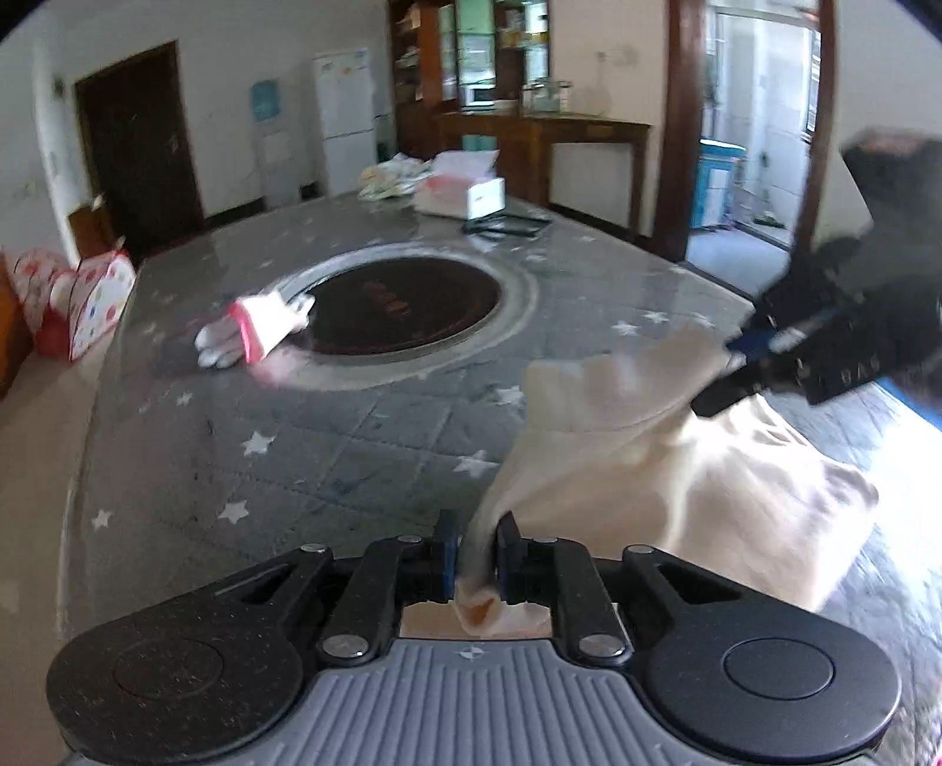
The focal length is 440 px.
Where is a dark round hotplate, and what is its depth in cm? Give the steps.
Position in the image: (397, 304)
Opposite edges: (313, 316), (499, 290)
Apparent size = √((499 - 313)² + (316 - 290)²) = 188 px
Physical size ≈ 19.4 cm
Distance from the camera = focal length × physical size / apparent size = 440 × 19.4 / 188 = 45.4 cm
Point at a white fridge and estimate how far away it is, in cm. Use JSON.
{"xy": [345, 134], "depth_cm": 315.6}
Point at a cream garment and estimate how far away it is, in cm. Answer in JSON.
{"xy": [727, 477], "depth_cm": 20.7}
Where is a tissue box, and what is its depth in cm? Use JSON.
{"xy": [453, 198], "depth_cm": 61.2}
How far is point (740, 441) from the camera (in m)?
0.23
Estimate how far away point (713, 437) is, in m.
0.23
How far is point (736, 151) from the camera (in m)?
2.27
